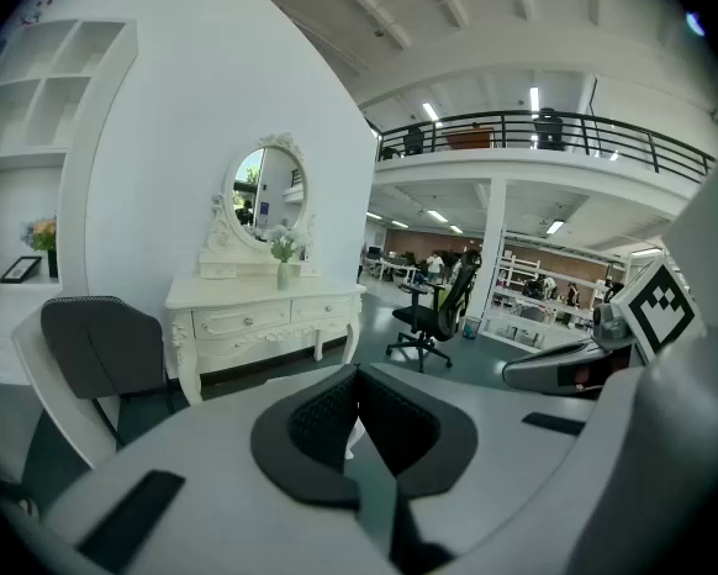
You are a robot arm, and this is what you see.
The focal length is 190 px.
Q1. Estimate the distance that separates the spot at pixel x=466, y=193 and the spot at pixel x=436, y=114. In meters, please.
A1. 2.07 meters

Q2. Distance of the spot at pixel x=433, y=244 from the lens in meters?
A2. 5.61 meters

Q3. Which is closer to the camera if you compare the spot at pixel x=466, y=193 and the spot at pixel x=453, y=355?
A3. The spot at pixel x=453, y=355

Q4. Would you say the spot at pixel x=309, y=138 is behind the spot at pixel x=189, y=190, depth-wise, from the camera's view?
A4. Yes

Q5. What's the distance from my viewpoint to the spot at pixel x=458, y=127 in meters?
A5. 2.39 meters

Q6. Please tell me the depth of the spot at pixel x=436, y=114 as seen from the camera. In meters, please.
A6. 3.14 meters

